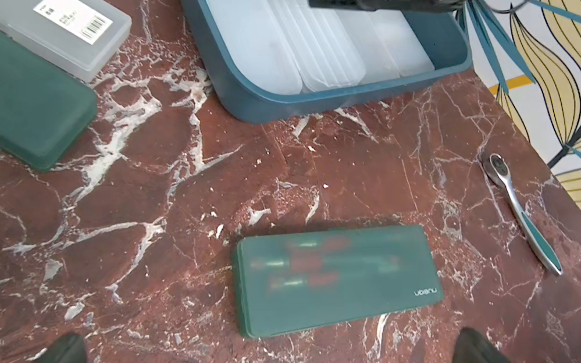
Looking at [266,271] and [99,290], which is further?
[266,271]

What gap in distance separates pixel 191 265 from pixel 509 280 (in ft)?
1.204

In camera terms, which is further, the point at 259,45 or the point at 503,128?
the point at 503,128

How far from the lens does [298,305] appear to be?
328 mm

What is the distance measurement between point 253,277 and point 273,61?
7.50 inches

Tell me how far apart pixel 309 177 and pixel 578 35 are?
18.23 inches

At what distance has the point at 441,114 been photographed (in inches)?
21.44

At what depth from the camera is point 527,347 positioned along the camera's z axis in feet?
1.490

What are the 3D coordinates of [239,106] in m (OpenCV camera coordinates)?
(-0.049, -0.067, 0.360)

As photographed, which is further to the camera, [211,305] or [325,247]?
[325,247]

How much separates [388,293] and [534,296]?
0.746 feet

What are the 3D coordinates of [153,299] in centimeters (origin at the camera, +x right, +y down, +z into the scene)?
(-10.4, 8.1, 30.4)

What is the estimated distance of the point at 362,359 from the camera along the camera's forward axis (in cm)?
36.6

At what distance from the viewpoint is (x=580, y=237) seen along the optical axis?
1.879 feet

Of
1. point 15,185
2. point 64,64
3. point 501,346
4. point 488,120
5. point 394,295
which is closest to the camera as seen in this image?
point 15,185

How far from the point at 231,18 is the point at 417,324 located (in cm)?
33.4

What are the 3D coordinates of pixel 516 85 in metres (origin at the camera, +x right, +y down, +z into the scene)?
(0.370, -0.152, 0.654)

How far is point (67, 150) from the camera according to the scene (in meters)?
0.309

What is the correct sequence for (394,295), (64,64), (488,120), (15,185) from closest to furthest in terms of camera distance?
(15,185)
(64,64)
(394,295)
(488,120)

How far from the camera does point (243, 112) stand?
1.208ft

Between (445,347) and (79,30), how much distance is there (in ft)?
1.428

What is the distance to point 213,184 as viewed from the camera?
1.175 ft

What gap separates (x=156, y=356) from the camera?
29.3 centimetres
